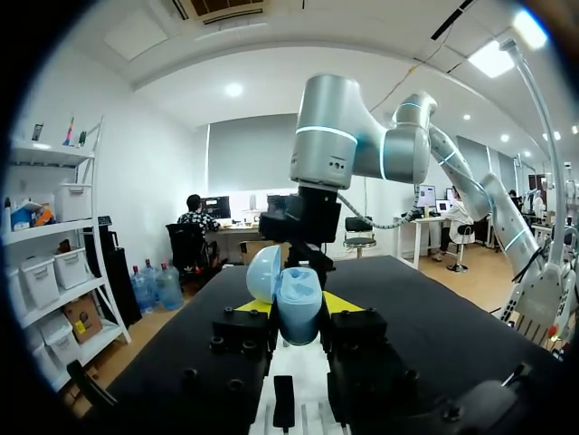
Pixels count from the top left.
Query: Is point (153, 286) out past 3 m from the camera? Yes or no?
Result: no
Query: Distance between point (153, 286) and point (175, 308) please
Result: 0.32 m
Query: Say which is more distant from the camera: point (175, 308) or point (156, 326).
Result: point (175, 308)
